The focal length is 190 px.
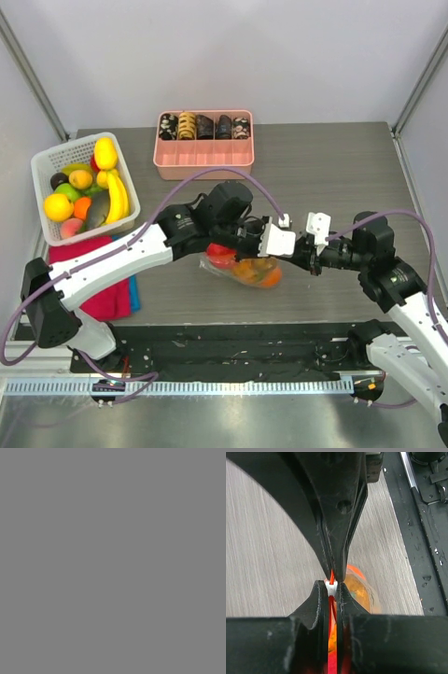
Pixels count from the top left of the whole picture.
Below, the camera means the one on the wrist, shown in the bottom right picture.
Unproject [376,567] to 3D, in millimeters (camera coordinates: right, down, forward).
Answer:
(78, 9, 365)

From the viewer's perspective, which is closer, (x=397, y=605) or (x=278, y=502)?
(x=278, y=502)

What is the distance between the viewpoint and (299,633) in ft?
0.124

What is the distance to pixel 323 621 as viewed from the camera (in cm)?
8.0

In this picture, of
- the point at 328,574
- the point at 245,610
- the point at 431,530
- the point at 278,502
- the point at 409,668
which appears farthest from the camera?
the point at 245,610

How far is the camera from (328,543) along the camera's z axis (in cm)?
12.3

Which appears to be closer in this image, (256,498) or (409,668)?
(409,668)

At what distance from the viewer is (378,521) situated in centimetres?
37.3

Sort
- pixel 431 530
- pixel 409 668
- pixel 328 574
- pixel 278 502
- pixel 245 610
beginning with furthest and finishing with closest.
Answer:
pixel 245 610 > pixel 431 530 > pixel 328 574 > pixel 278 502 > pixel 409 668

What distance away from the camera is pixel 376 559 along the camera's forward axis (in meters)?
0.367

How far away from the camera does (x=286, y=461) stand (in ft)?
0.233

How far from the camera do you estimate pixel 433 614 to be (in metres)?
0.340

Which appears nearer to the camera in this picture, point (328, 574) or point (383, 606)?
point (328, 574)

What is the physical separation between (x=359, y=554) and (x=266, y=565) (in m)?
0.220

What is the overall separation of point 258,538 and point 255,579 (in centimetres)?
9.9

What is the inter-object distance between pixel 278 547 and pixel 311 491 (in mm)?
357

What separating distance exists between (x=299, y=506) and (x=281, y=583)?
346 millimetres

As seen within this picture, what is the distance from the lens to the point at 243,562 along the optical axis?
1.485 feet

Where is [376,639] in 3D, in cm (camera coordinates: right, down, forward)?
(0.7, 1.3, 3.2)

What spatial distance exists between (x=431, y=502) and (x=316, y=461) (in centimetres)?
34.2

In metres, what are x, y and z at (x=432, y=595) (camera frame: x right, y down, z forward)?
(0.178, 0.060, 0.343)

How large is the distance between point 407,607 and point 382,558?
0.335 ft

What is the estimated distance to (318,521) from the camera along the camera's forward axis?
11.0 cm
